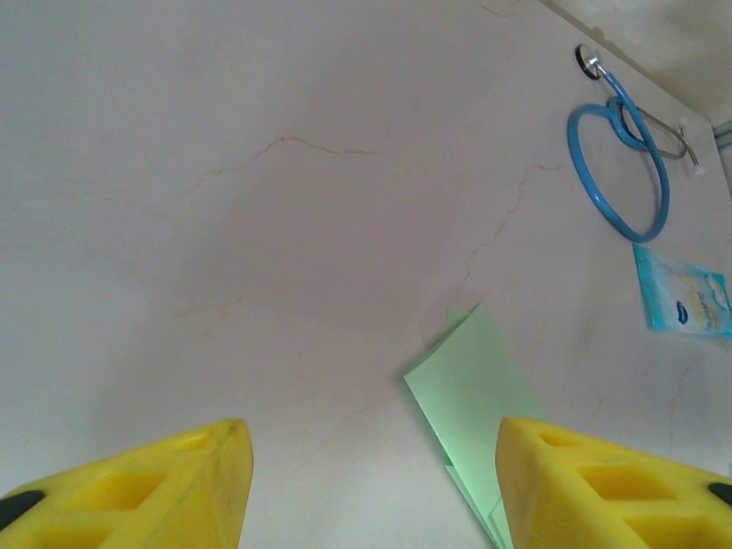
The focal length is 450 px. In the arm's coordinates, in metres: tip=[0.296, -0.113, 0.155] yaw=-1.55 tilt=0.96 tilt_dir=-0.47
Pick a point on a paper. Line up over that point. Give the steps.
Paper: at (469, 383)
Where the gripper would land: (205, 443)
Gap right in the picture ≈ 0.167 m
Gap up in the picture ≈ 0.035 m
Picture right, in the arm's axes = (cos(yaw), sin(yaw)) = (cos(-1.55), sin(-1.55)) = (0.021, -1.000)
Picture up, in the arm's axes = (-sin(yaw), cos(yaw)) = (1.000, 0.021)
Move = gap right × picture right + gap up × picture up = 0.167 × (0.021, -1.000) + 0.035 × (1.000, 0.021) = (0.039, -0.166) m
Goal = tip + move = (0.296, -0.113) + (0.039, -0.166) = (0.335, -0.279) m
Distance to move = √(0.039² + (-0.166)²) = 0.171 m
Lined up before the move (within 0.02 m)? 0.171 ≥ 0.02, so no
